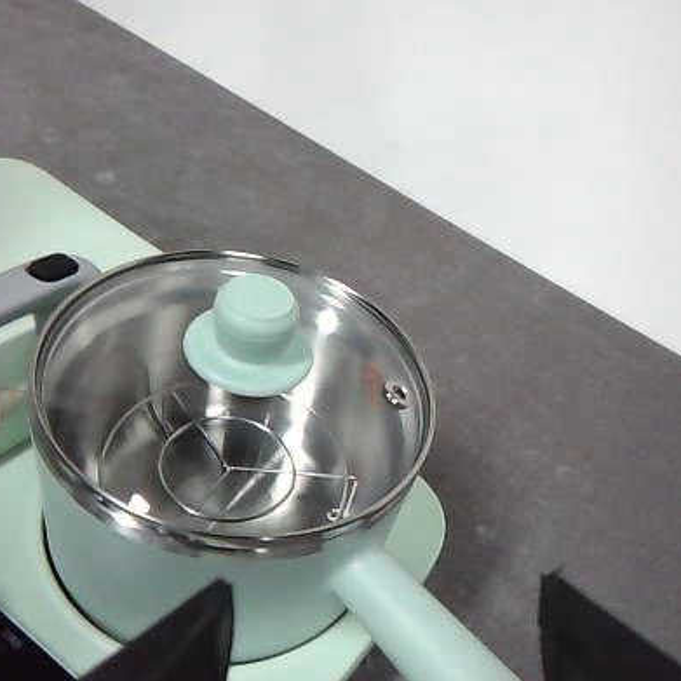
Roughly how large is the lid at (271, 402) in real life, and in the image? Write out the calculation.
Actual size ≈ 15.3 cm
Endpoints: (33, 402), (431, 402)
Size in pixels = 431 - 33 = 398 px
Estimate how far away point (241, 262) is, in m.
0.359
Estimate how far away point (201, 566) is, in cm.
27.1
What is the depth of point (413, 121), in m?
0.698
